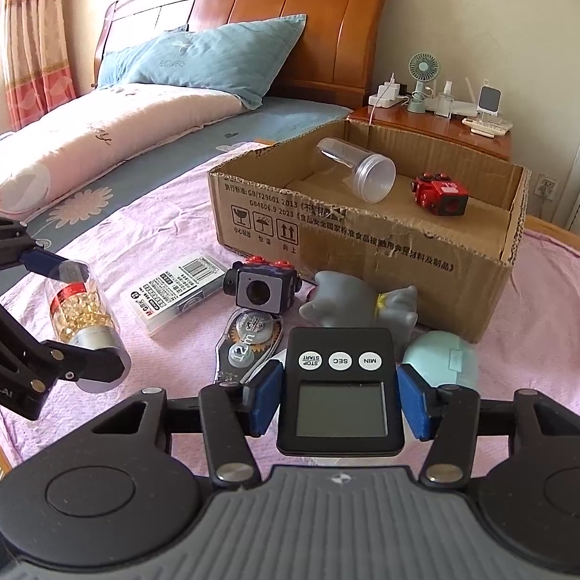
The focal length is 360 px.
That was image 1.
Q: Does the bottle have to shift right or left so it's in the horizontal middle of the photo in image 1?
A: right
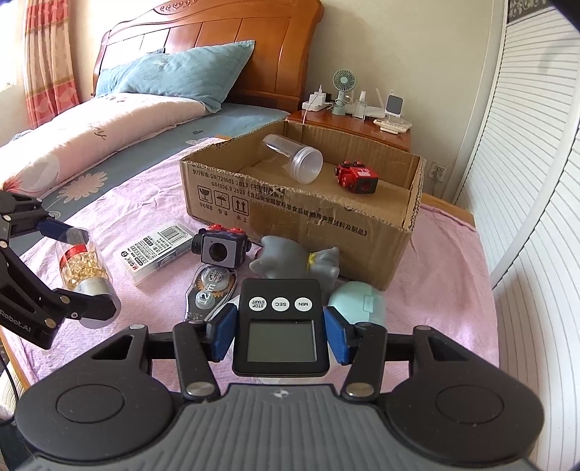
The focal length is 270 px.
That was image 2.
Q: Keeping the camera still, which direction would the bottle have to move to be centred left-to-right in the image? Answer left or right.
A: right
